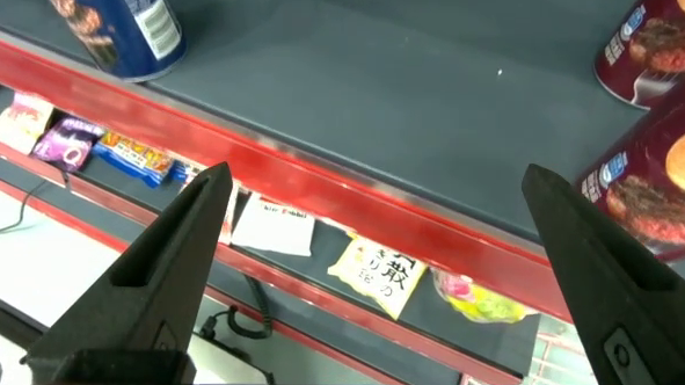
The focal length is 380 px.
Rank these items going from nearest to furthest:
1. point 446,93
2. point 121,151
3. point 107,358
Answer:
point 107,358, point 446,93, point 121,151

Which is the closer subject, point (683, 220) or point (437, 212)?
point (683, 220)

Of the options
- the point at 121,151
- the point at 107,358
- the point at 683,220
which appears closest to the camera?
the point at 107,358

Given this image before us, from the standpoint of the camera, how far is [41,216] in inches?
46.47

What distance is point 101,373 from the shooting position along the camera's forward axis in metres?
0.06

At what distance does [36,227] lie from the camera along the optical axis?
1.17 metres

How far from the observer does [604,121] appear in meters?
0.26

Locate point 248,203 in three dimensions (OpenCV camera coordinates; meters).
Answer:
(-0.161, 0.019, 0.651)

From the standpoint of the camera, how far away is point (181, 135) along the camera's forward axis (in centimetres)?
27.3

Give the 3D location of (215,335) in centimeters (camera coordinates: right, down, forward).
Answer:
(-34.5, 38.6, 103.3)

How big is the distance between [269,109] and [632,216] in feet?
0.71

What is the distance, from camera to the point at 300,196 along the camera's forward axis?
25.7cm

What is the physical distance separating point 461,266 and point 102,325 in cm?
20.8

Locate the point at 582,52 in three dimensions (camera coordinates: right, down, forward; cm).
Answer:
(18.5, -10.8, 29.1)

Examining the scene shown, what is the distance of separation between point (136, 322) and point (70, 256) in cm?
132.2

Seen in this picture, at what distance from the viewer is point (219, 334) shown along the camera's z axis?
1033 millimetres

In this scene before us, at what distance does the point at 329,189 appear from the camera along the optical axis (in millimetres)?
245

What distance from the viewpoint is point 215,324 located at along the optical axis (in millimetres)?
1037

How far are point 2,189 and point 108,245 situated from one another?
0.39 meters

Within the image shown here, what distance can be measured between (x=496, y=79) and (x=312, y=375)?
3.021 ft

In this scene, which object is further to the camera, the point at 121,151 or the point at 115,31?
the point at 121,151

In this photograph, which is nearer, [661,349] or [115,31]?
[661,349]

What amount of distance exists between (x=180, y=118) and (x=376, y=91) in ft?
0.45
